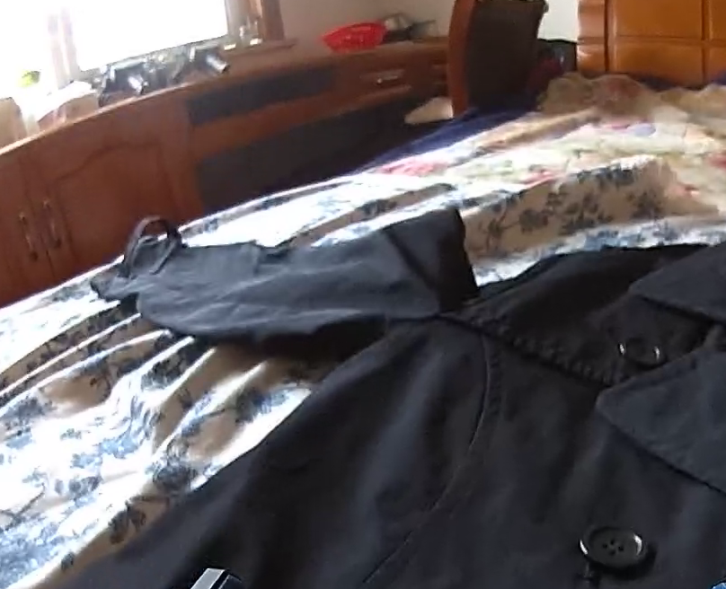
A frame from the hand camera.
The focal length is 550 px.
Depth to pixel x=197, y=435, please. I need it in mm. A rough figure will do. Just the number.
276
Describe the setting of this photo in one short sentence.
It is a bedroom with a bed near a window and wooden cabinets.
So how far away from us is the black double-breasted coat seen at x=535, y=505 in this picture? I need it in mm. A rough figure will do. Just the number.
180
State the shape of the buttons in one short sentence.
The buttons are round.
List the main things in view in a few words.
Black coat, bed with floral bedding, wooden cabinets, window, red basket-like object
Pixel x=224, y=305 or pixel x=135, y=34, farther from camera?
pixel x=135, y=34
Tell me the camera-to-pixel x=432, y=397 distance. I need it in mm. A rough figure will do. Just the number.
237
